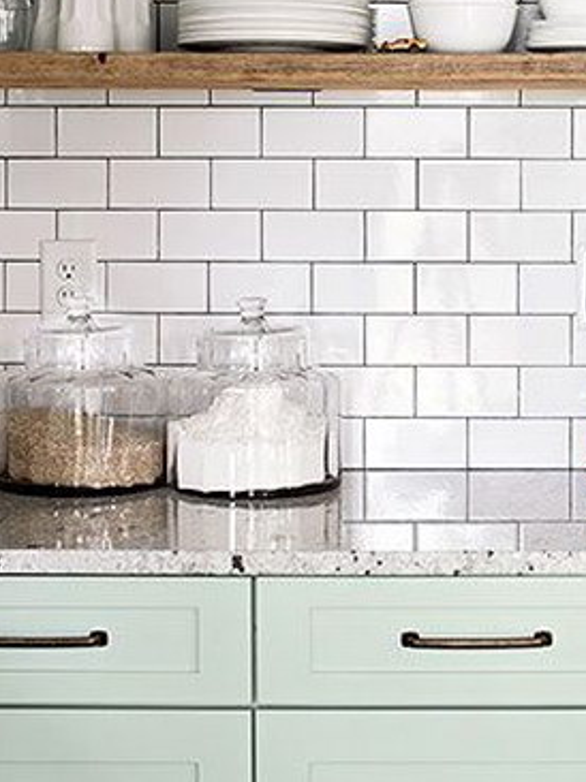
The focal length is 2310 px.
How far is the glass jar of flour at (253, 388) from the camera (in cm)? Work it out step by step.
Endpoints: (253, 301), (253, 499)
Physical span ≈ 30.1 cm
Apparent span = 499 − 301 = 198 px
Distance = focal length × physical span / apparent span = 2310 × 30.1 / 198 = 351.2 cm
